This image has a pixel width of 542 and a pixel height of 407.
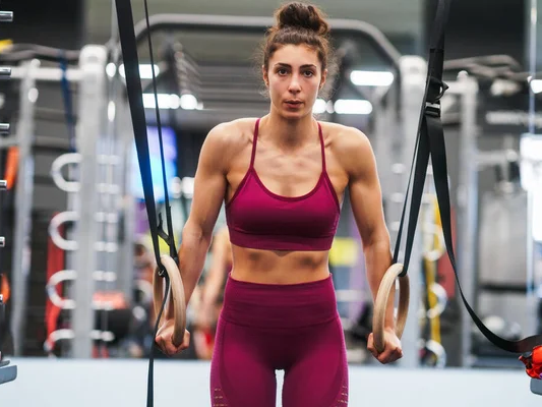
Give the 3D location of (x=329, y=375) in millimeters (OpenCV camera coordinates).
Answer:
(146, 426, 3837)

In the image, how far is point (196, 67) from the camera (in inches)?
449

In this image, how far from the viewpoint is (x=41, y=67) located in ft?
36.3

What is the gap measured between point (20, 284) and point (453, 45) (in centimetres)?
451

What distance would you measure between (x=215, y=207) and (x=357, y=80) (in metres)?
7.95

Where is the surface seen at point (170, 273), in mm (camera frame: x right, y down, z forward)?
(-235, 163, 3632)

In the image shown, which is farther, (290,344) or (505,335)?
(505,335)

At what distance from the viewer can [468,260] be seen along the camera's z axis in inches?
449

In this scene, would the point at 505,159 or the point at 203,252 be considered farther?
the point at 505,159

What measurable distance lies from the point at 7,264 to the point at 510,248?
5.02 m

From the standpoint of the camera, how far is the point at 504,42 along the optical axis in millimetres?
12948

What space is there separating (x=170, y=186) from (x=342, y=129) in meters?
8.03

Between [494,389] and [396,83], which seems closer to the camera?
[494,389]

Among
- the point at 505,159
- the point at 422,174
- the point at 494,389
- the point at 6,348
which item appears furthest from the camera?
the point at 505,159

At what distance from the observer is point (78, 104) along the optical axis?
10950mm

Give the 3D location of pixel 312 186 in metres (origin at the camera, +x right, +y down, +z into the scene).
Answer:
(0.10, -0.04, 3.85)

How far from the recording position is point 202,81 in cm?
1140

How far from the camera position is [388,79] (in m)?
11.6

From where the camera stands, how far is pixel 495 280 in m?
13.8

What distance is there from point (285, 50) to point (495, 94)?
866 cm

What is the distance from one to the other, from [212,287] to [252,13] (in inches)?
84.3

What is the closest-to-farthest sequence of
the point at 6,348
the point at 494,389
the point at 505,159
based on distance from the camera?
1. the point at 494,389
2. the point at 6,348
3. the point at 505,159

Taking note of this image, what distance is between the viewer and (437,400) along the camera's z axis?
6397 mm
